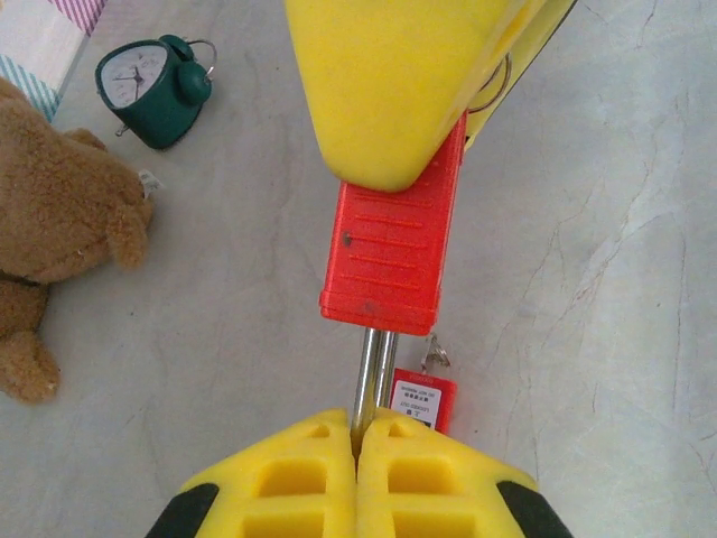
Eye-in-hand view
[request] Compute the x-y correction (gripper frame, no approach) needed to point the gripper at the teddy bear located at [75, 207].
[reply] left: 8.0 in; down: 1.1 in
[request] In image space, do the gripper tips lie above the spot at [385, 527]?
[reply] yes
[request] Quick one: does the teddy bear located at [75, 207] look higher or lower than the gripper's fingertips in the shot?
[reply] higher
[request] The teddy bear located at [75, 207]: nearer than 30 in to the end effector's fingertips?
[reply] yes
